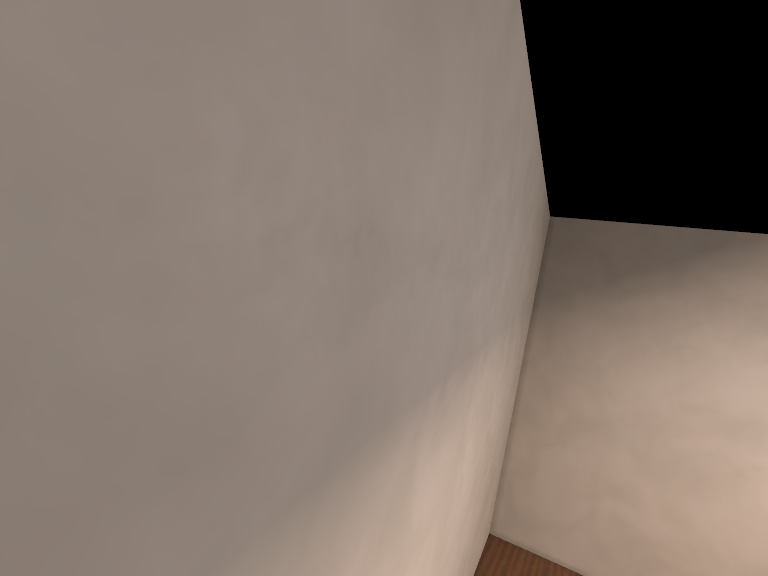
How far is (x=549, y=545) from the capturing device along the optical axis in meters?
2.881

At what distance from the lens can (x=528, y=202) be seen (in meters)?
1.856

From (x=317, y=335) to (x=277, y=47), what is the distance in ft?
0.965

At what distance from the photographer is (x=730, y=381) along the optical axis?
2522 millimetres

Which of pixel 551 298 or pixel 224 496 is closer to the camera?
pixel 224 496

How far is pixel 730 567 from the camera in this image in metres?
2.439

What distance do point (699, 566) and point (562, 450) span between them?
100.8 cm

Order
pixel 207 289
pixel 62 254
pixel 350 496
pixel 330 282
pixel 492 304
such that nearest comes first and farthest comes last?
1. pixel 62 254
2. pixel 207 289
3. pixel 330 282
4. pixel 350 496
5. pixel 492 304

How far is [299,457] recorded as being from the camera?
467 mm

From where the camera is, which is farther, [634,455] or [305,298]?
[634,455]

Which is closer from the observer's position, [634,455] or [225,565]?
[225,565]

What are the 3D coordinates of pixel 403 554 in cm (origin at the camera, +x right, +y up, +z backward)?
(4.9, -66.5, -95.2)

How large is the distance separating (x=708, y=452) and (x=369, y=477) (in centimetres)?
296.7

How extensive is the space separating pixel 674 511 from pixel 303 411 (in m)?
3.262

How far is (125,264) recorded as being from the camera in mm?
249

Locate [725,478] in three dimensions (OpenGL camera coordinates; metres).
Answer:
(2.226, -1.242, -2.488)

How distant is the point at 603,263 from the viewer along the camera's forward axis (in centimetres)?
289.9

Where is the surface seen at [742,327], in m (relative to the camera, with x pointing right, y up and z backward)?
(2.367, -0.261, -2.521)

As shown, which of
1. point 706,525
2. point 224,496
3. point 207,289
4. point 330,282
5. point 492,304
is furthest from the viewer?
point 706,525

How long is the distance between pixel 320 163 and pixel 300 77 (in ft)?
0.268

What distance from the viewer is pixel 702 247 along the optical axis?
2650mm

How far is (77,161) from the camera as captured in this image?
217mm

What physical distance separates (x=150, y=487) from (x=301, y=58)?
38.7 centimetres
